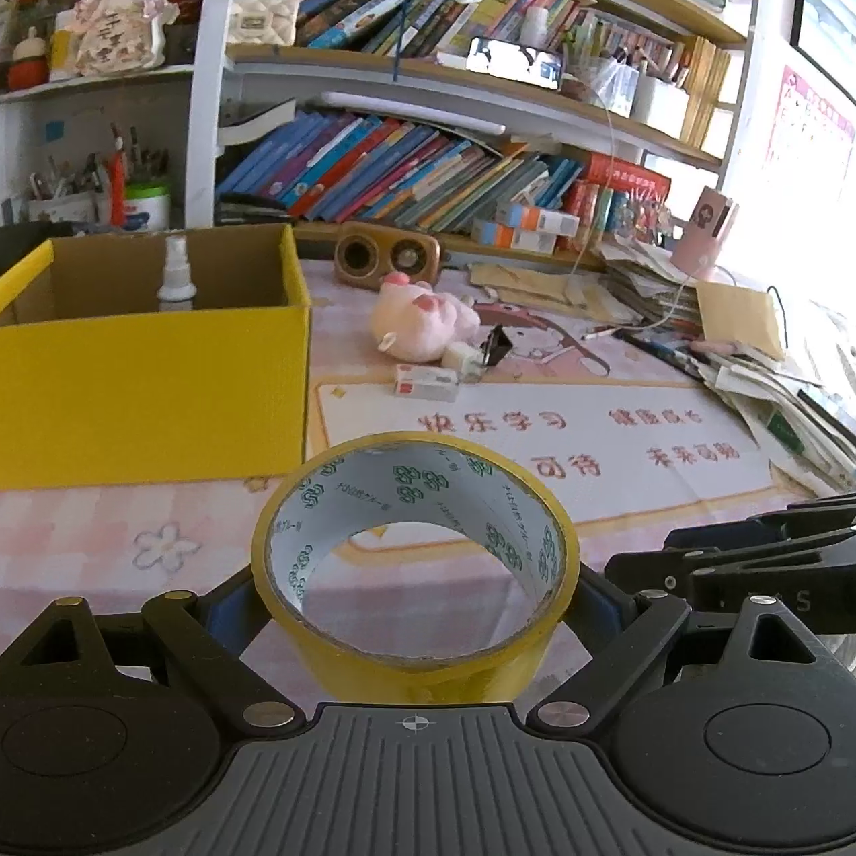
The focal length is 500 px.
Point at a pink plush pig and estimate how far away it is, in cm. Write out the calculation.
Location: (414, 323)
Opposite edges: (375, 305), (456, 340)
Apparent size = sqrt((456 - 375)^2 + (340 - 305)^2) = 88 px
Actual size: about 8.2 cm
Depth = focal length * actual size / apparent size = 500 * 8.2 / 88 = 46.6 cm
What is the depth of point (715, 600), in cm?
12.3
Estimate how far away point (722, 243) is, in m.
0.693
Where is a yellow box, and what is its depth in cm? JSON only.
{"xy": [70, 380], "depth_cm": 23.2}
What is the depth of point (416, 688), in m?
0.098
